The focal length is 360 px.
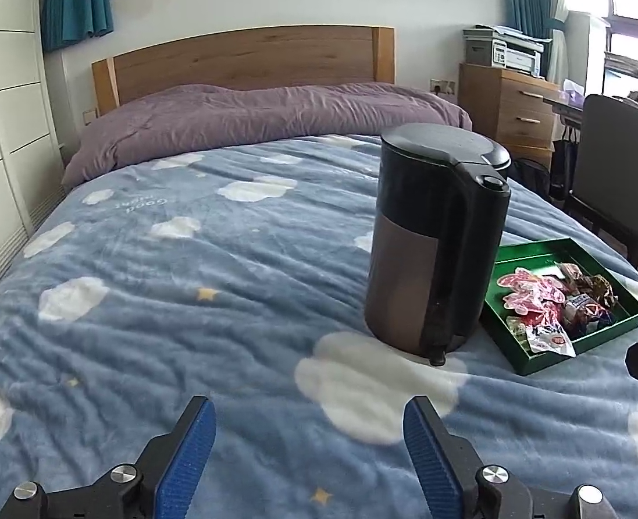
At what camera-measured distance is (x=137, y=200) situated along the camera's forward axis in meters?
0.831

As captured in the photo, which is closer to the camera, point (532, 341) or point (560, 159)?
point (532, 341)

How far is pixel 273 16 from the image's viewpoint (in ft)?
4.961

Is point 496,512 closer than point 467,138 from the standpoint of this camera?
Yes

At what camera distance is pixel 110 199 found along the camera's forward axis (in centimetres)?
87.3

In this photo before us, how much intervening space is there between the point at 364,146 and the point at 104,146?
92.5cm

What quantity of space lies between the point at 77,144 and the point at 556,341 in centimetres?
213.3

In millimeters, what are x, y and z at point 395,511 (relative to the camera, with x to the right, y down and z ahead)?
(66, 203, 236)

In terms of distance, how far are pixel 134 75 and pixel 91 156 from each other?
2.198ft

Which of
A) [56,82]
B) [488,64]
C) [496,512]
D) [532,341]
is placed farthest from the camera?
[488,64]

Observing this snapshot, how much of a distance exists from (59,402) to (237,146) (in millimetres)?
1015

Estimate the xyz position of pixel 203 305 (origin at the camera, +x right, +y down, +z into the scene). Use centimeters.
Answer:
(-15.4, 5.9, 45.8)

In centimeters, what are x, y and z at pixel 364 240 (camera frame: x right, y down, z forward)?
(7.6, -3.2, 59.4)

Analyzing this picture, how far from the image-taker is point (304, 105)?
4.078ft

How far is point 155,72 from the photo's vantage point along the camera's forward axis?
148.1 cm

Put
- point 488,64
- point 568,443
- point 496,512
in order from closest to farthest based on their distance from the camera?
point 496,512, point 568,443, point 488,64

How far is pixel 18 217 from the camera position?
3.429 ft

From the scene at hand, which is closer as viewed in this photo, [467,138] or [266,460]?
[266,460]

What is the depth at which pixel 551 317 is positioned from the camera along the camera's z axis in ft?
1.279

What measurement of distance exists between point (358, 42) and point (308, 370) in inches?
70.68

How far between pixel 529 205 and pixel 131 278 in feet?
2.805

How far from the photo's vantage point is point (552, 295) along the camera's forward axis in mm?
429

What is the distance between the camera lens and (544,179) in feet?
5.127
